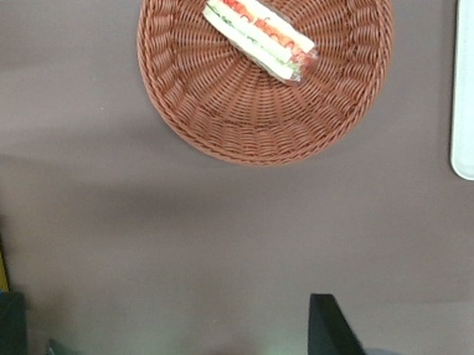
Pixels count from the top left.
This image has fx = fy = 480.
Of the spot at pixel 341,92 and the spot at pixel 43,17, the spot at pixel 43,17 is lower.
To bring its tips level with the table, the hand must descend 0.478 metres.
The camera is 0.620 metres above the table.
